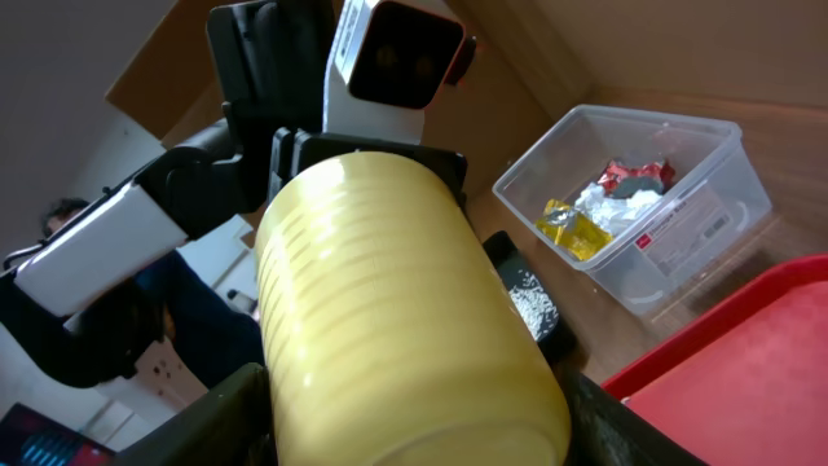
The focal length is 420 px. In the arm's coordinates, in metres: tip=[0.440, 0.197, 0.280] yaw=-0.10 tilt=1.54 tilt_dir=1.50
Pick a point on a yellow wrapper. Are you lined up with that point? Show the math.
Yellow wrapper: at (564, 225)
Going straight down, the gripper lands at: (408, 386)
Offset right in the picture ~ 0.034 m
Offset up in the picture ~ 0.377 m
Picture right, in the arm's axes = (cos(yaw), sin(yaw)) = (cos(-0.10), sin(-0.10)) = (0.995, -0.100)
Picture up, in the arm's axes = (-sin(yaw), cos(yaw)) = (0.100, 0.995)
Move = offset right * picture right + offset up * picture up = 0.034 * (0.995, -0.100) + 0.377 * (0.100, 0.995) = (0.072, 0.372) m
Target = tip + move = (0.440, 0.197) + (0.072, 0.372) = (0.512, 0.569) m
Length of the move = sqrt(0.072**2 + 0.372**2) = 0.379 m
Lined up (within 0.02 m)? 0.379 >= 0.02, so no
